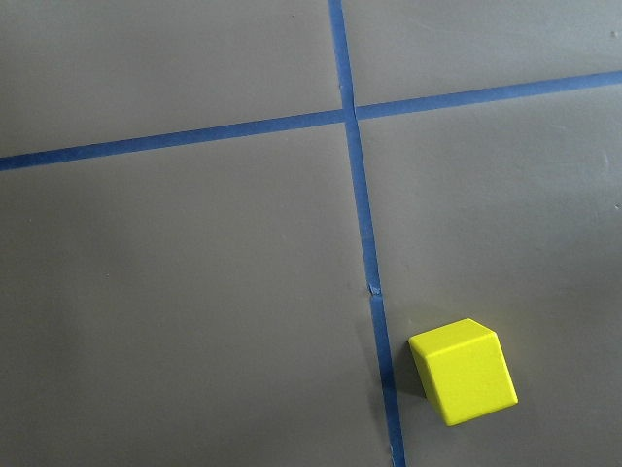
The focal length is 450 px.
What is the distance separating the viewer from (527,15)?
33.7 centimetres

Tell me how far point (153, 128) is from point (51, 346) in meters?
0.179

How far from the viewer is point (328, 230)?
0.337 meters

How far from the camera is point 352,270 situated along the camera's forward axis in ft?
1.106

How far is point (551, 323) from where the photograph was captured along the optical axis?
1.109 feet

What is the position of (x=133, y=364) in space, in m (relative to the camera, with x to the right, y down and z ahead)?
(-0.132, 0.095, 0.336)

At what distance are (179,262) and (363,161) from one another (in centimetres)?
15.7

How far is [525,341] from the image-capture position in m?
0.338

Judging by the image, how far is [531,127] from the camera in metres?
0.337

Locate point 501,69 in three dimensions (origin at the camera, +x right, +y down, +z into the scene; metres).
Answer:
(0.142, -0.124, 0.337)

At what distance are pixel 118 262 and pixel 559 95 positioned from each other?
0.352 metres

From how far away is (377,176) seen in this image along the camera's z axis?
0.337 metres

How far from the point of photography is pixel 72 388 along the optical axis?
336 millimetres

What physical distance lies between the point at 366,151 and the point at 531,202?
129 mm

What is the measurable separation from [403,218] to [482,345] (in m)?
0.104

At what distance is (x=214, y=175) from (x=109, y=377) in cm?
16.9

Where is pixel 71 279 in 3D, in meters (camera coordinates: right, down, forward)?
(-0.178, 0.032, 0.336)

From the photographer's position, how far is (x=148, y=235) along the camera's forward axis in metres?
0.336
